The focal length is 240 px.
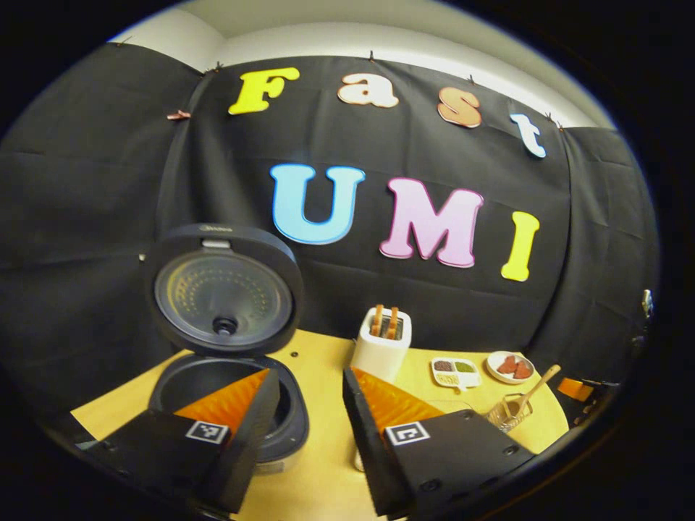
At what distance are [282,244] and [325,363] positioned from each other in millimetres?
463

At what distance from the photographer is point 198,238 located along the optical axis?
217 millimetres

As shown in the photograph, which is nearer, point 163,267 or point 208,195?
point 163,267

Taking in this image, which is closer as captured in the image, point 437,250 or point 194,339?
point 194,339

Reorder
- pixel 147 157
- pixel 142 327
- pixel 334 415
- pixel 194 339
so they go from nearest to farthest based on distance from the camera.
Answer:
pixel 194 339 < pixel 334 415 < pixel 147 157 < pixel 142 327

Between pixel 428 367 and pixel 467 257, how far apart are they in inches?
17.30

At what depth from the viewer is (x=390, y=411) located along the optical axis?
3.49 inches

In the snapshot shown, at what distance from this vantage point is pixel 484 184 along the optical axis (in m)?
0.710

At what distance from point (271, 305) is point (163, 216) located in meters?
0.795

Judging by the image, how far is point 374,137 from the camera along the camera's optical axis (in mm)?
708

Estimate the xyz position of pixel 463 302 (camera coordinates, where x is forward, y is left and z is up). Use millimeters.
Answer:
(773, -438, -172)

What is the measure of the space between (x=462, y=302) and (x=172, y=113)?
150.3cm

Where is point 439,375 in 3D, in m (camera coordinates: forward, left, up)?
(0.550, -0.276, -0.364)

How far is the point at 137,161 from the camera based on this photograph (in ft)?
1.708

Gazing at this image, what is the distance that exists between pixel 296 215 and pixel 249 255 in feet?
1.757

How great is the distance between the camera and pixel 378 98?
26.66 inches

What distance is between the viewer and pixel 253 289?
294 millimetres

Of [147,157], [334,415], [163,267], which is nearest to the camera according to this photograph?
[163,267]

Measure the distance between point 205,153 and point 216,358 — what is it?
2.838 ft

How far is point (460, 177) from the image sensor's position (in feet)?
2.338

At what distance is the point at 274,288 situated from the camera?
11.75 inches

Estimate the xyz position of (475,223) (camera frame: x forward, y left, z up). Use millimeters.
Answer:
(733, -465, 148)

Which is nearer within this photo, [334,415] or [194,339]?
[194,339]
